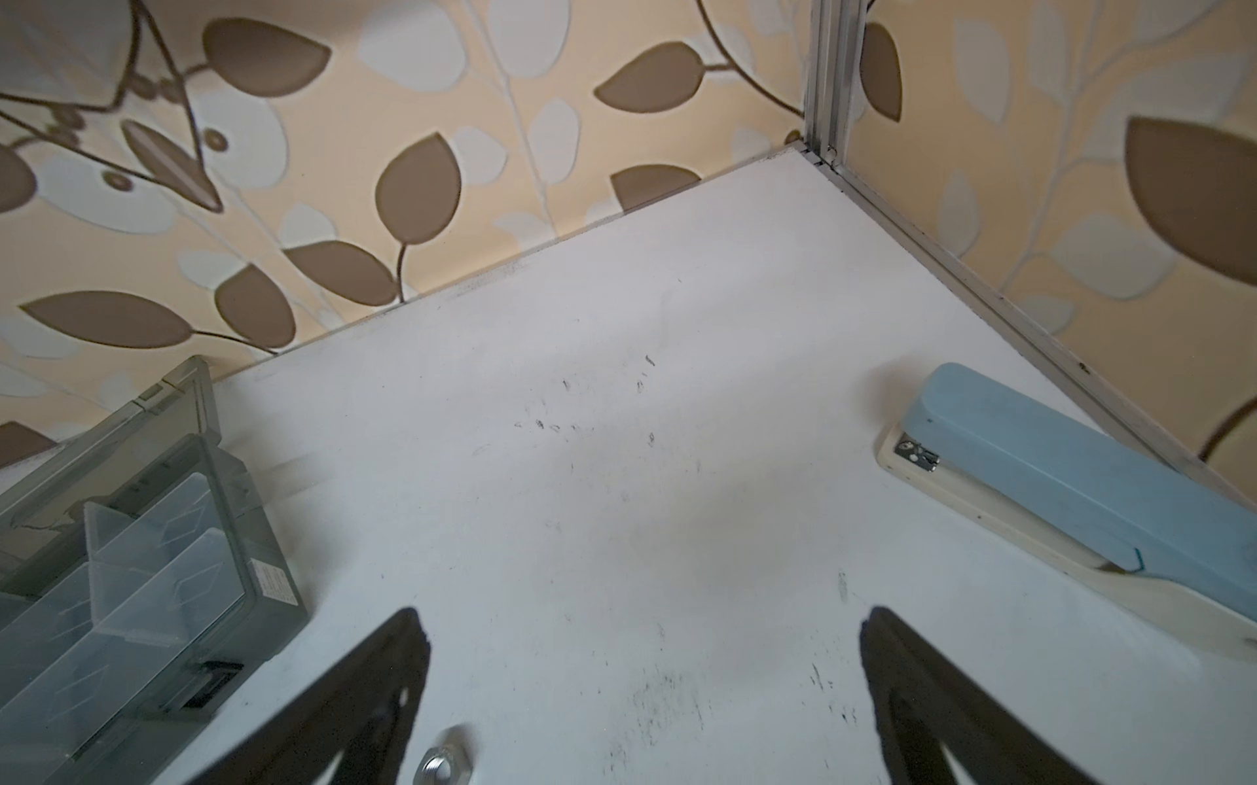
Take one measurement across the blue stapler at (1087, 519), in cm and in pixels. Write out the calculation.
Actual span ≈ 6.3 cm
Endpoints: (1059, 568), (1128, 449)
Span in pixels = √((1128 − 1059)² + (568 − 449)²) = 138 px
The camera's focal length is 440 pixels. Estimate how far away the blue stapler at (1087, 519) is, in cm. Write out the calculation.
Distance = focal length × actual span ÷ span in pixels = 440 × 6.3 ÷ 138 = 20.1 cm
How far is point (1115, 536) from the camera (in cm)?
18.8
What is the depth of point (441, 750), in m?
0.23
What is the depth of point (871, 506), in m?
0.26
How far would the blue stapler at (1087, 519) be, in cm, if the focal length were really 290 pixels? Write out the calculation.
Distance = focal length × actual span ÷ span in pixels = 290 × 6.3 ÷ 138 = 13.2 cm
